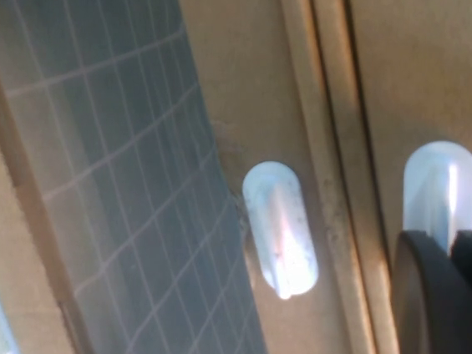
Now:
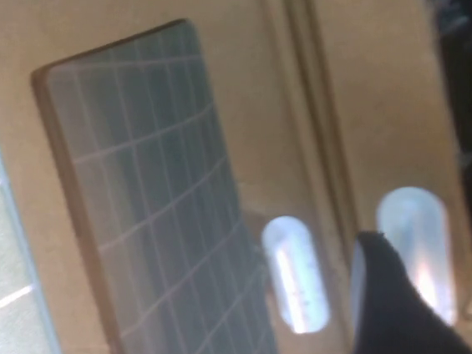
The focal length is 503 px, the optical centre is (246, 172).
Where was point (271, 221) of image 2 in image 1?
[254, 167]
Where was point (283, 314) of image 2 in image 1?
[265, 275]
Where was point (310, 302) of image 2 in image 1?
[297, 261]
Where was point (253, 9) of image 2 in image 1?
out of view
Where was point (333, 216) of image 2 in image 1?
[330, 162]
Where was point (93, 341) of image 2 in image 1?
[40, 305]
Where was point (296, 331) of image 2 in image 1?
[281, 294]
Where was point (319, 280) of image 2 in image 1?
[309, 236]
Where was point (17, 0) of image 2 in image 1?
out of view
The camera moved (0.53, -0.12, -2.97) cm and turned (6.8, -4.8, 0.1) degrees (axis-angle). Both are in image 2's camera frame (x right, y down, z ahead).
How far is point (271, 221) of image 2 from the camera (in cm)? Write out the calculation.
Match in image 1: (254, 167)
Lens distortion: small
Corrected for the turn = (254, 167) rotated by (-6.8, 4.8, -0.1) degrees = (297, 227)
Disparity in x = 297 − 271 = 26 px
Pixels from centre = 297 − 246 = 51 px
Depth = (focal length × move right − pixels from centre × move ahead) ÷ disparity = (503 × 0.53 − 51 × (-2.97)) ÷ 26 = (266.59 − (-151.47)) ÷ 26 = 418.06 ÷ 26 = 16.1 cm
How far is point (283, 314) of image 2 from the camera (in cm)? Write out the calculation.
Match in image 1: (265, 275)
Lens distortion: small
Corrected for the turn = (265, 275) rotated by (-6.8, 4.8, -0.1) degrees = (309, 340)
Disparity in x = 309 − 283 = 26 px
Pixels from centre = 309 − 246 = 63 px
Depth = (focal length × move right − pixels from centre × move ahead) ÷ disparity = (503 × 0.53 − 63 × (-2.97)) ÷ 26 = (266.59 − (-187.11)) ÷ 26 = 453.7 ÷ 26 = 17.4 cm
